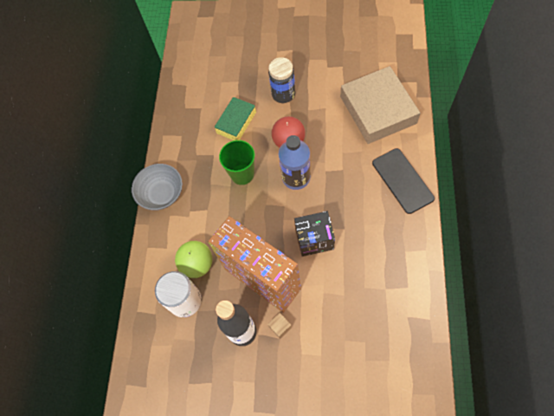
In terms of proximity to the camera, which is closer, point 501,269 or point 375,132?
point 375,132

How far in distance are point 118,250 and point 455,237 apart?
1.11 meters

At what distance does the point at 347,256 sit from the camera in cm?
115.3

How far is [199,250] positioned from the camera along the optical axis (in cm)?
110.9

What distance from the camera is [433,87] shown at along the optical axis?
6.641ft

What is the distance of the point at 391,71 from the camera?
1.28 m

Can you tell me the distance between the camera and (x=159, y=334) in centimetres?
111.6

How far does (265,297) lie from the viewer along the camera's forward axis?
1101mm

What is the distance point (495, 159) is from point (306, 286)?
0.67m

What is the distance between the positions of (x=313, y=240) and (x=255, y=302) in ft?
0.61

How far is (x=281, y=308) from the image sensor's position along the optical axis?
107.7 centimetres

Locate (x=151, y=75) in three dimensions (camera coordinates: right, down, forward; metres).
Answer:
(-0.402, -0.424, 1.664)

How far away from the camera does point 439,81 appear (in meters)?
2.03

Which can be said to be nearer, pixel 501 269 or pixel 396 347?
pixel 396 347

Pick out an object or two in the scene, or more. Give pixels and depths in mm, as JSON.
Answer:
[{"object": "box", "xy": [256, 263], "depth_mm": 961}, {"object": "phone", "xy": [402, 181], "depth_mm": 1204}, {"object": "jar", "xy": [281, 80], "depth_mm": 1234}, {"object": "bottle", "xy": [235, 323], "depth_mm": 941}]

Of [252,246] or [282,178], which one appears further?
[282,178]

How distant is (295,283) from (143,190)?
0.45 m

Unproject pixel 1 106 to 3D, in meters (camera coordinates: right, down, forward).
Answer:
(-0.474, -0.175, 0.891)
